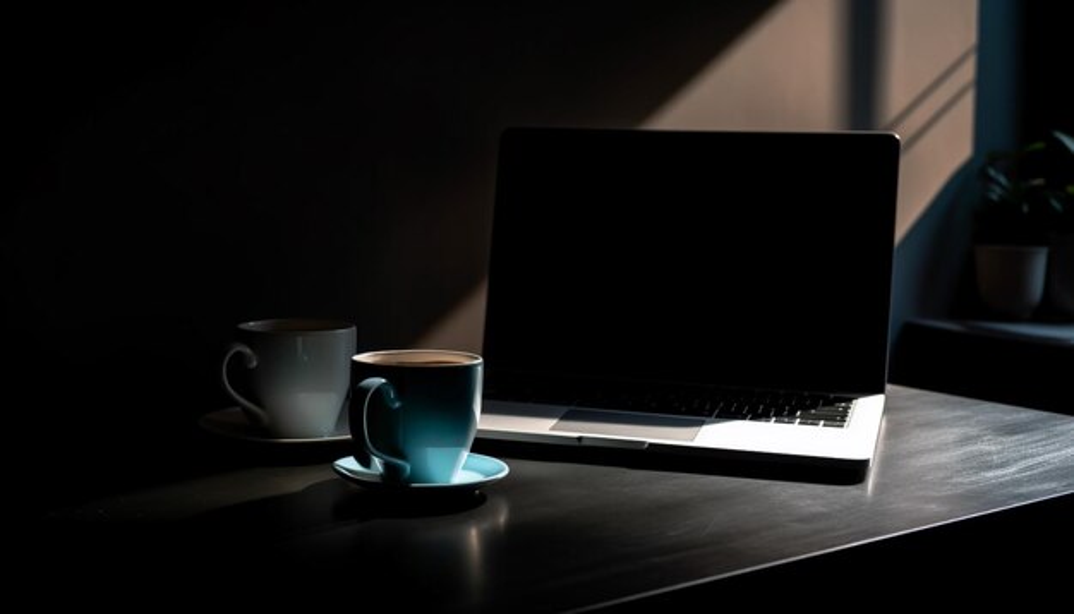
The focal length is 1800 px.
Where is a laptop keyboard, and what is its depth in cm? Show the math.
Location: (695, 402)
Edges: (486, 391), (850, 412)
Span in the image = sqrt((850 - 486)^2 + (412 - 391)^2) = 365 px
Real span ≈ 28.7 cm
Depth = focal length * real span / span in the image = 1800 * 28.7 / 365 = 141.5 cm
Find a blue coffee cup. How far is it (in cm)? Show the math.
Location: (416, 412)
Edges: (388, 481), (440, 350)
Span in the image = sqrt((440 - 388)^2 + (481 - 350)^2) = 141 px
Real span ≈ 9.3 cm
Depth = focal length * real span / span in the image = 1800 * 9.3 / 141 = 118.7 cm
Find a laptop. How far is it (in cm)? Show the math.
Location: (690, 292)
Edges: (488, 292), (889, 295)
Span in the image = sqrt((889 - 488)^2 + (295 - 292)^2) = 401 px
Real span ≈ 33.8 cm
Depth = focal length * real span / span in the image = 1800 * 33.8 / 401 = 151.7 cm
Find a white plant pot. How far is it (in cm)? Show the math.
Location: (1011, 278)
Edges: (1006, 246), (1018, 318)
Span in the image = sqrt((1018 - 1006)^2 + (318 - 246)^2) = 73 px
Real span ≈ 8.0 cm
Depth = focal length * real span / span in the image = 1800 * 8.0 / 73 = 197.3 cm
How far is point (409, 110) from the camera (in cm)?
156.2
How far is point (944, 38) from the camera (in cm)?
197.2
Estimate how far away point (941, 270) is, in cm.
202.6
